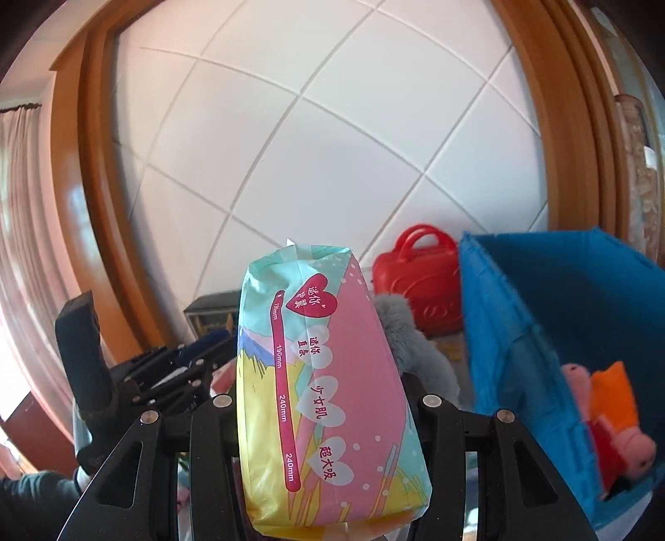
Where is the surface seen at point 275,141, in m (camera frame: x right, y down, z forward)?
(-0.152, -0.418, 0.658)

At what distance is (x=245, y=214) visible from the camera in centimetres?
75.4

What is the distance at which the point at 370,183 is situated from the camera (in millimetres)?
686

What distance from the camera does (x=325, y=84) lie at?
574mm

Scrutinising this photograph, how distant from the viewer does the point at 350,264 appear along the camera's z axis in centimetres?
12.1

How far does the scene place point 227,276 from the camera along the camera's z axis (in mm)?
846

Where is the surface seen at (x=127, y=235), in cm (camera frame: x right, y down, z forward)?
(-74.9, -18.2, 73.3)

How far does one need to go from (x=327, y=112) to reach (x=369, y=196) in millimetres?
279

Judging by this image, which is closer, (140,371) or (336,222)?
(140,371)

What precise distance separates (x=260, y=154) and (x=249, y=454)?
775 mm

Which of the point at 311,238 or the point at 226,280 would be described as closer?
the point at 311,238

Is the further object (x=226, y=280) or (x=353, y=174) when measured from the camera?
(x=226, y=280)

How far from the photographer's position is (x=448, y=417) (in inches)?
2.66

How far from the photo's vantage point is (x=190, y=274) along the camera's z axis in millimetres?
858

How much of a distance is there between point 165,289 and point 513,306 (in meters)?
1.10

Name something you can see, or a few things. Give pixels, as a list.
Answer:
- pink pig plush (599, 420)

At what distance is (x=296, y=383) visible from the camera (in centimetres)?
7.6

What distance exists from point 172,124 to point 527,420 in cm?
108.7
